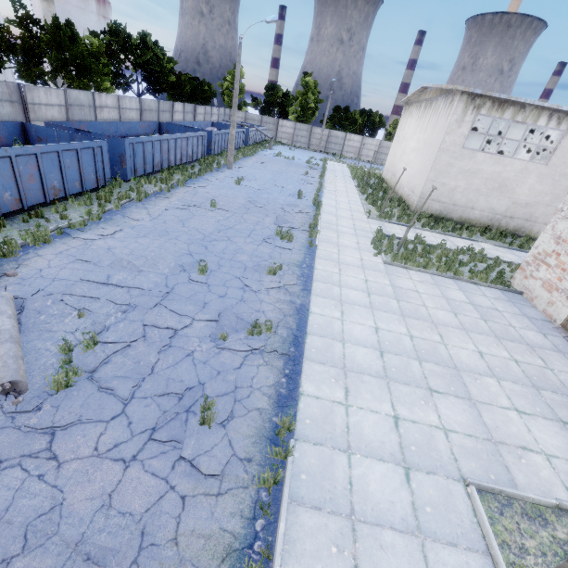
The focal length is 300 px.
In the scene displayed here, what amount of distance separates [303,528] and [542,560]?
355 cm

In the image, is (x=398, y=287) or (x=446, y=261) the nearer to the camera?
(x=398, y=287)

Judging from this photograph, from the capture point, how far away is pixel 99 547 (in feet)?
11.9

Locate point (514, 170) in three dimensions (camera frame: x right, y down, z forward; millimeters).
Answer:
(15499, -7607, 19985)

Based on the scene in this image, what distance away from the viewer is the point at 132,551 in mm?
3657

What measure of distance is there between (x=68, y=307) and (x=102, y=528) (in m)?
4.98

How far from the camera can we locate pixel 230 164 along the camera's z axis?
80.2 ft

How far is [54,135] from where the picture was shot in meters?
14.1

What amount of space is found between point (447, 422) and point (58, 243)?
1196 cm

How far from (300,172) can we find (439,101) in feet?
41.6

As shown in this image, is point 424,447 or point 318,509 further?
point 424,447

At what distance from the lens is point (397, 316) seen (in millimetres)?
9462

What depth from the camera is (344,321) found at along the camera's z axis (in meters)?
8.71

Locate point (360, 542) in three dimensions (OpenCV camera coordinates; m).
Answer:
(1.07, 3.59, 4.18)

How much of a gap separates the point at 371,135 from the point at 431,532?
193 ft

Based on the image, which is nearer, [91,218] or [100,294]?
[100,294]

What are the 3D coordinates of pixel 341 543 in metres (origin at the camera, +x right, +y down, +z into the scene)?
(0.79, 3.56, 4.13)

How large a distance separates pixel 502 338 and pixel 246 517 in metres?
9.26

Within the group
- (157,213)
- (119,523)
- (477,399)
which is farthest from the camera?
(157,213)

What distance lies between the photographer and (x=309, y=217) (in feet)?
55.7

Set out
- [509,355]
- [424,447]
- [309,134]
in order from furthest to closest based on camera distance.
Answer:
[309,134], [509,355], [424,447]

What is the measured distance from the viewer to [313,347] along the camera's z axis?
7.49 m

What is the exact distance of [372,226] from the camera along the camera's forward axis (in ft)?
57.9
